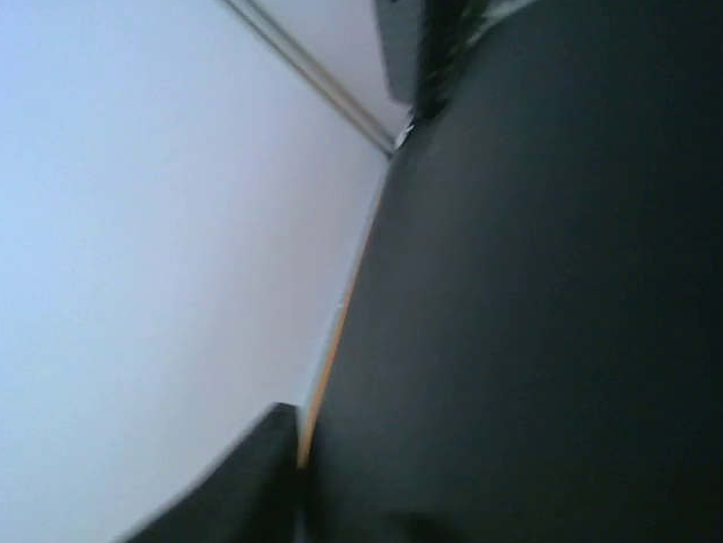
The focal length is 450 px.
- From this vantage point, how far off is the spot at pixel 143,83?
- It's roughly 520 mm from the lens.
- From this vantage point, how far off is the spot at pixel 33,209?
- It's roughly 438 mm from the lens.
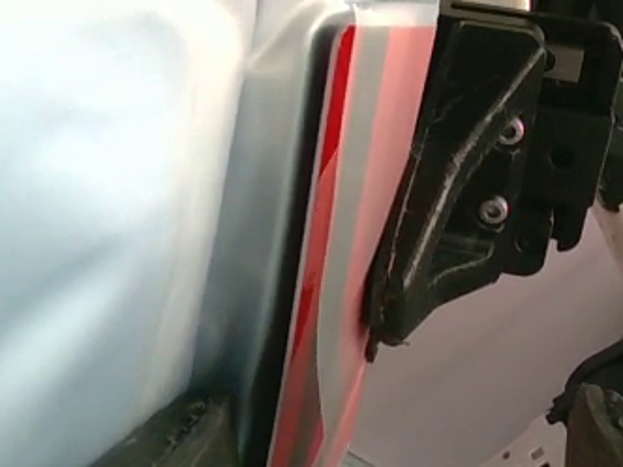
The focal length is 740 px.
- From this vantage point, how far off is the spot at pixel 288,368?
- It's roughly 102 mm from the lens.
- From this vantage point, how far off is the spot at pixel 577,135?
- It's roughly 190 mm from the lens.
